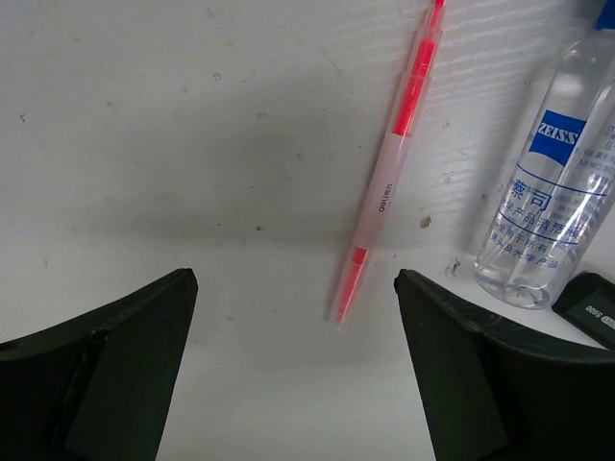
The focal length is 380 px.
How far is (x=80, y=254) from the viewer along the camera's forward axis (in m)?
0.18

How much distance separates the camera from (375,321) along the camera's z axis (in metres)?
0.18

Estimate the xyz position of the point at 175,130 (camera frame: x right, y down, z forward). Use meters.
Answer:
(-0.052, -0.041, 0.144)

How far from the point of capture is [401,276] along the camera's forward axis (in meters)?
0.15

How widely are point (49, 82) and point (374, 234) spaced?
0.14 metres

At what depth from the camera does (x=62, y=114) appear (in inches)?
5.70

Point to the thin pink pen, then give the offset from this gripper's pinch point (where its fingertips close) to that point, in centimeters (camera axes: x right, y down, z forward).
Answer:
(389,182), offset (3.6, -3.7, -0.4)

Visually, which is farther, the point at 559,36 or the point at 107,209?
the point at 107,209

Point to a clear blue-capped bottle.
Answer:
(549, 206)

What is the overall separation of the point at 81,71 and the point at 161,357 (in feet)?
0.35

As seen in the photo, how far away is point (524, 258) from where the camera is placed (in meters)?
0.13

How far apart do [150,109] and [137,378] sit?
3.78 inches

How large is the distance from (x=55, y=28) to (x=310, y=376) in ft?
0.63

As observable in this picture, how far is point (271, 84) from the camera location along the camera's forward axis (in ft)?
0.44

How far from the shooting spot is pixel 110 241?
174mm

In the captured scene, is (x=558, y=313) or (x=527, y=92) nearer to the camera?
(x=527, y=92)

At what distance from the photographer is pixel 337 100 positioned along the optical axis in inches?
5.26

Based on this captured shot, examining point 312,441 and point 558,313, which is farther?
point 312,441

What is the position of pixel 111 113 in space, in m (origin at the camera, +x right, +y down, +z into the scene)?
(-0.076, -0.047, 0.143)
